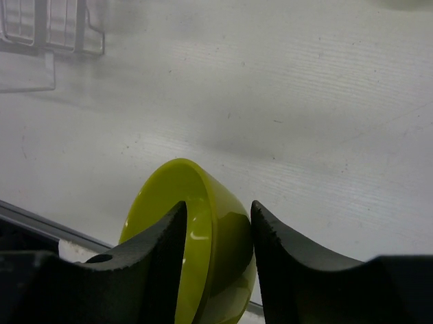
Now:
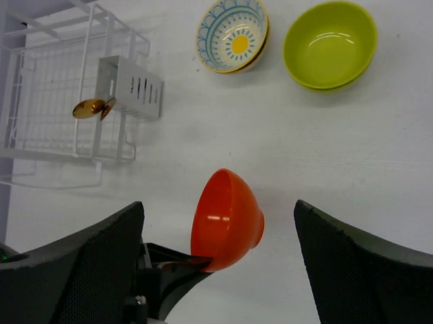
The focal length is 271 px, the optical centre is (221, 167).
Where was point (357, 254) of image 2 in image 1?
on the gripper
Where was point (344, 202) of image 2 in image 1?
[388, 151]
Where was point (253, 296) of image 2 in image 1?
hidden
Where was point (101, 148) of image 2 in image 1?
[50, 31]
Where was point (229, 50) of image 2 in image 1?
out of view
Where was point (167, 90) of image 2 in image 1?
out of view
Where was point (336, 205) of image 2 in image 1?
[376, 153]
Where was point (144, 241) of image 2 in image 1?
[120, 164]
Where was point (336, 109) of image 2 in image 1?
[418, 15]
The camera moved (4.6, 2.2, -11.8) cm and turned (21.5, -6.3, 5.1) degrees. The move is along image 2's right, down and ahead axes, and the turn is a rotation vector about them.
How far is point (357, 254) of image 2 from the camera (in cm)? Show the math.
Same point in image 1: it moves with the camera, so can't triangulate
Depth ≈ 7.9 cm
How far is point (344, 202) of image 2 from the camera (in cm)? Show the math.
Same point in image 1: (388, 151)
Lens distortion: small
Without the rotation = (388, 151) rotated by (-21.5, 6.3, -5.1) degrees = (443, 240)
Shift in x = 443 - 344 = 99 px
Pixels from centre = 443 - 221 = 222 px
Depth = (focal length * move right - pixels from centre * move ahead) / shift = (271 * 4.6 - 222 * (-11.8)) / 99 = (1246.6 - (-2619.6)) / 99 = 3866.2 / 99 = 39.1 cm
